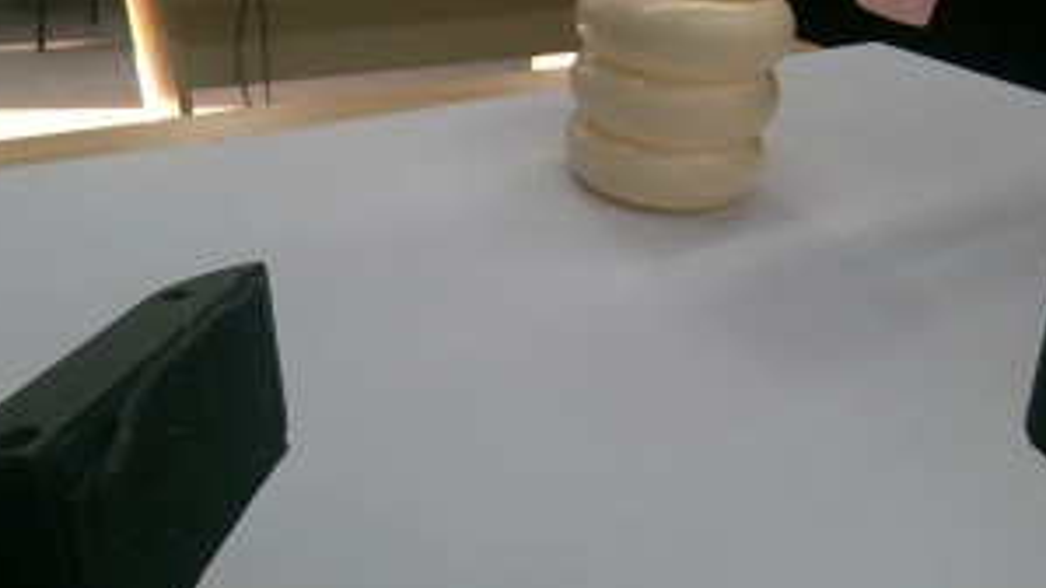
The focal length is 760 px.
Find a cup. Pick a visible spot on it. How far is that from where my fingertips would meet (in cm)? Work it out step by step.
Where the fingertips would meet: at (641, 290), depth ≈ 11.2 cm
Cup: at (680, 85), depth ≈ 34.0 cm
Forward = object depth - fingertip depth = 34.0 - 11.2 = 22.8 cm
Right of the fingertips ≈ 3.8 cm
Down from the fingertips ≈ -8.8 cm
Total distance = sqrt(forward^2 + right^2 + down^2) = sqrt(22.8^2 + 3.8^2 + (-8.8)^2) = 24.7 cm
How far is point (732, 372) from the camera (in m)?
0.269
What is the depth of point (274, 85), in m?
1.539
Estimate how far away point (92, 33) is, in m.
2.884
